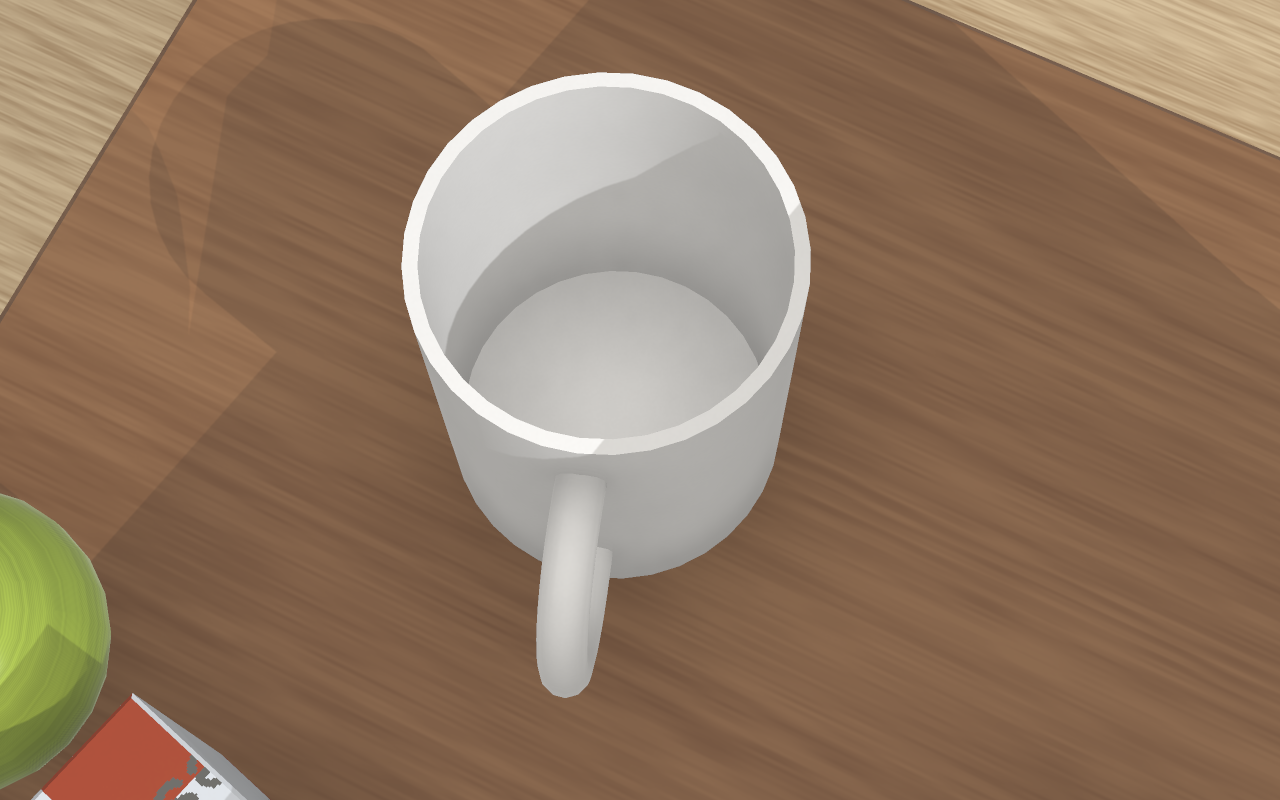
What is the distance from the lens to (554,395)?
1.610 feet

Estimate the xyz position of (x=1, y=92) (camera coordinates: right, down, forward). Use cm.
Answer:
(-36.3, -17.5, 118.8)

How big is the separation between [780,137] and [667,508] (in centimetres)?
12.6

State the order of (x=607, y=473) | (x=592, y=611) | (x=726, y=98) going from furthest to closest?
(x=726, y=98) > (x=592, y=611) > (x=607, y=473)

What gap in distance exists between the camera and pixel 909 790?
46.7cm

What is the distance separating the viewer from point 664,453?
0.39m

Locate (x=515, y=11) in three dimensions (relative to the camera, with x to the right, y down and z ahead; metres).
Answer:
(-0.031, -0.098, 0.525)

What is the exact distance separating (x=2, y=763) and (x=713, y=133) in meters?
0.19

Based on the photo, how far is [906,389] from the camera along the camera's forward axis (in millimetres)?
495

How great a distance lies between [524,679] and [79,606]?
101 millimetres

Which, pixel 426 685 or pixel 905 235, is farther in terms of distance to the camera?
pixel 905 235

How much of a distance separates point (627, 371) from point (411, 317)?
0.359ft

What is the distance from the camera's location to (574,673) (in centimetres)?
40.7

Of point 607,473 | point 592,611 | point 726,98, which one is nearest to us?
point 607,473

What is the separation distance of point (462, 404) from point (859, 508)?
130 mm

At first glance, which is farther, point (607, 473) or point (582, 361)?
point (582, 361)

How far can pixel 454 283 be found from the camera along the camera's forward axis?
44.3cm

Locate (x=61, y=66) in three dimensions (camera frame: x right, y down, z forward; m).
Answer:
(-0.330, -0.190, 1.193)

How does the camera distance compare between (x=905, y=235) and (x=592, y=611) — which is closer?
(x=592, y=611)

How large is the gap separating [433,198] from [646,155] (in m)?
0.06

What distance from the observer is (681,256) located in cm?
48.1

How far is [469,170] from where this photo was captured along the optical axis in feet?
1.35

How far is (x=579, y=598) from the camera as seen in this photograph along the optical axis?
0.39 meters
